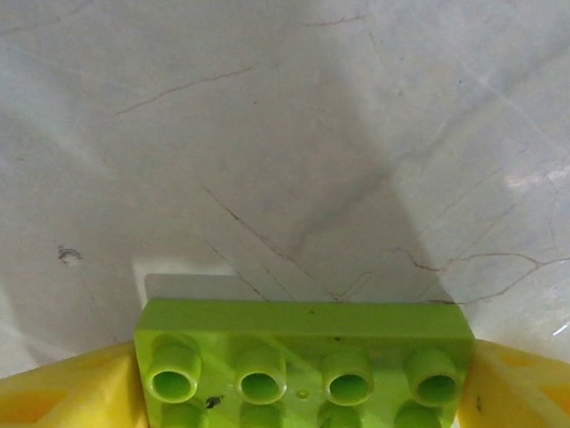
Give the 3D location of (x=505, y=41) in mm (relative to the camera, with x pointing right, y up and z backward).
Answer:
(34, 26, -63)

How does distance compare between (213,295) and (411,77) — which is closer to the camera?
(411,77)

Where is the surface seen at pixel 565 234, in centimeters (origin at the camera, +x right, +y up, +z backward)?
(5.3, -0.4, -7.7)

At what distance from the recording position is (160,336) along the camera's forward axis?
0.078 metres

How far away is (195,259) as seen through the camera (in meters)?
0.082

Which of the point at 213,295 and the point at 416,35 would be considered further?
the point at 213,295

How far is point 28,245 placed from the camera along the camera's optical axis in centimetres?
8.2

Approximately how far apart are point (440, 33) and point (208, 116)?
1.52 inches

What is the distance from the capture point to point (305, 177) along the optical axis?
7.4cm

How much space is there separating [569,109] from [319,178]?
0.140 ft

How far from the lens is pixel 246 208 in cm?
7.7

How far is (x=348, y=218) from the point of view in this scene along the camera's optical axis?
3.03 inches

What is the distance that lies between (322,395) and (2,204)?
0.070 m

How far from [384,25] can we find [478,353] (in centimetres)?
6.2

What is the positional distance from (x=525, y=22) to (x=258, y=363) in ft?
0.233

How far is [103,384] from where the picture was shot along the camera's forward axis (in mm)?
73

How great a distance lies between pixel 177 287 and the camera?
85 mm

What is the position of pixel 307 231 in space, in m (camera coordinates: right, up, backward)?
(0.004, -0.003, -0.079)

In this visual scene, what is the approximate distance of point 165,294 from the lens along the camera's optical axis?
8.6 cm

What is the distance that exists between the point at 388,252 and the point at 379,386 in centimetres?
2.7
